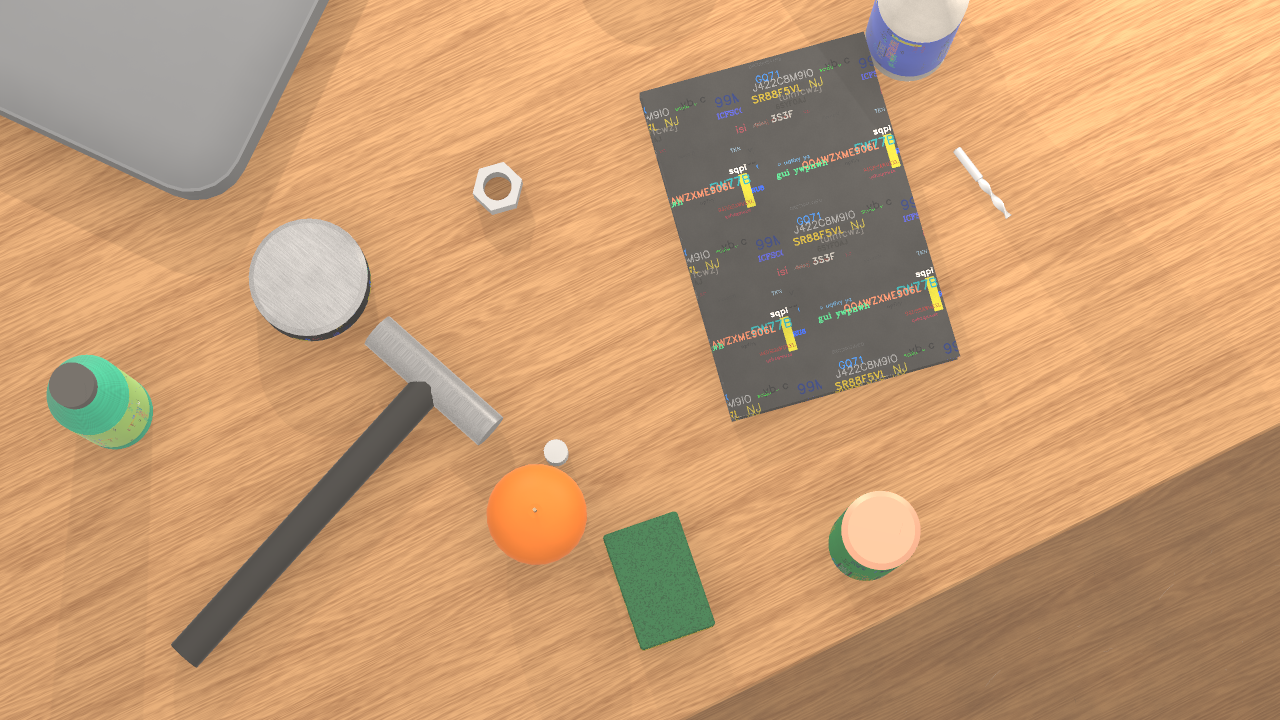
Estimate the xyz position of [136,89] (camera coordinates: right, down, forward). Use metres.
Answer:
(-0.369, -0.198, 1.979)

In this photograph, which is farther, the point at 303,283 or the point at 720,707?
the point at 720,707

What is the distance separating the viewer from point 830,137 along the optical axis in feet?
6.431

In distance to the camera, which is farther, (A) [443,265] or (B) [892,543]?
(A) [443,265]

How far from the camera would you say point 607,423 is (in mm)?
1948

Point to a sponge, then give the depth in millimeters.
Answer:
[659, 581], 1906 millimeters

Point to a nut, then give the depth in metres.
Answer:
(494, 173), 1.960 metres

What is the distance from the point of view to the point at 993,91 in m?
1.982

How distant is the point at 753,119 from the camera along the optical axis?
1962 mm

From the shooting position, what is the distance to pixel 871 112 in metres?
1.963

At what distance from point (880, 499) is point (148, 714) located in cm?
54.5

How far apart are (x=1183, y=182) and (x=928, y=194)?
186 mm

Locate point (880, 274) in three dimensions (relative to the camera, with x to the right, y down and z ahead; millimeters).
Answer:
(173, -62, 1946)

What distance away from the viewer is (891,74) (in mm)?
1974

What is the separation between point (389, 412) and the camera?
75.81 inches

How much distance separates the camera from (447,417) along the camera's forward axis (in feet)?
6.346

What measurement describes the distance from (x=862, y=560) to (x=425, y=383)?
1.136ft

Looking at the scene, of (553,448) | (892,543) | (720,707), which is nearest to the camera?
(892,543)

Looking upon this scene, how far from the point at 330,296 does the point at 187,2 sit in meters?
0.253
